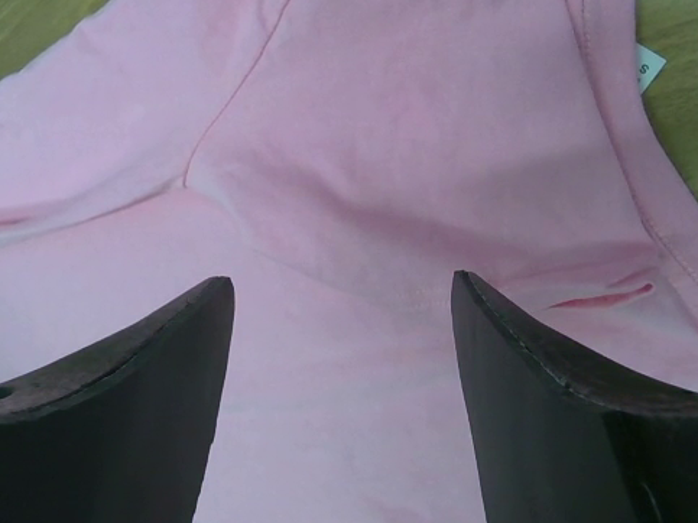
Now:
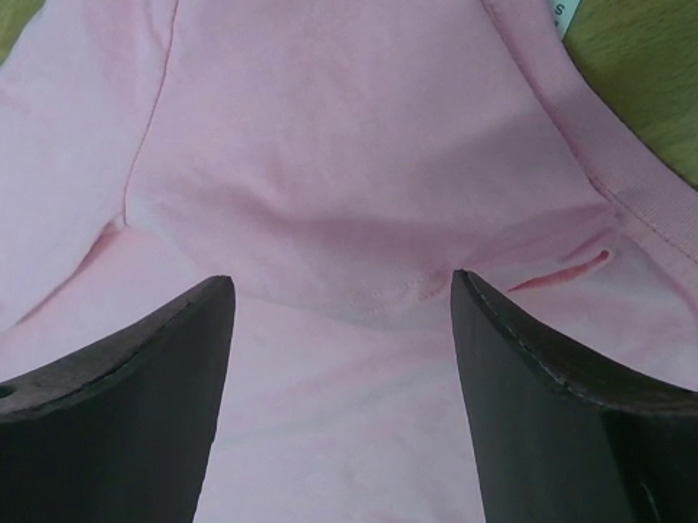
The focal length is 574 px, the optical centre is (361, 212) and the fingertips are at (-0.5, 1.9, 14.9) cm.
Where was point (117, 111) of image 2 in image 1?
[203, 80]
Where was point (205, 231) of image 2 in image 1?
[268, 206]
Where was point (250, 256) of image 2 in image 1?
[312, 236]
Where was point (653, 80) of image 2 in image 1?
out of view
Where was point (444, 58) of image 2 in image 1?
[534, 91]
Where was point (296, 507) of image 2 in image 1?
[290, 482]
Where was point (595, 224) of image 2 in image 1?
[640, 260]
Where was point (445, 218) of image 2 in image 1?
[502, 233]
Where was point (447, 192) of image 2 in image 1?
[509, 210]
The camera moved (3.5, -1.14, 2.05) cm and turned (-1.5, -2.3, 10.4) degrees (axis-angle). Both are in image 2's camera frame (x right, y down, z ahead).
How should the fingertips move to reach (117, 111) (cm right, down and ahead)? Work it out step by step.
Match in image 1: (203, 80)
Lens distortion: small
Corrected for the turn = (203, 80) rotated by (1.5, 2.3, -10.4) degrees = (204, 94)
Disparity in x = 204 - 117 = 87 px
Pixels from centre = 204 - 361 = -157 px
Depth = (focal length * move right - pixels from centre * move ahead) / disparity = (574 * 3.5 - (-157) * 2.05) / 87 = (2009 - (-321.85)) / 87 = 2330.85 / 87 = 26.8 cm
Right of the camera = (x - centre x) * depth / focal length = (117 - 361) * 26.8 / 574 = -11.4 cm
Down from the camera = (y - centre y) * depth / focal length = (111 - 212) * 26.8 / 574 = -4.7 cm
From the fingertips = (right, down, depth) - fingertips = (-11.4, -4.7, 26.8) - (-0.5, 1.9, 14.9) = (-10.9, -6.6, 11.9) cm
Between the fingers? no
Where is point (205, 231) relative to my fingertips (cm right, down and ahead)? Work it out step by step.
Match in image 1: (268, 206)
Lens distortion: small
Corrected for the turn = (268, 206) rotated by (1.5, 2.3, -10.4) degrees = (290, 206)
Disparity in x = 290 - 205 = 85 px
Pixels from centre = 290 - 361 = -71 px
Depth = (focal length * move right - pixels from centre * move ahead) / disparity = (574 * 3.5 - (-71) * 2.05) / 85 = (2009 - (-145.55)) / 85 = 2154.55 / 85 = 25.3 cm
Right of the camera = (x - centre x) * depth / focal length = (205 - 361) * 25.3 / 574 = -6.9 cm
Down from the camera = (y - centre y) * depth / focal length = (231 - 212) * 25.3 / 574 = 0.8 cm
From the fingertips = (right, down, depth) - fingertips = (-6.9, 0.8, 25.3) - (-0.5, 1.9, 14.9) = (-6.4, -1.1, 10.4) cm
Between the fingers? no
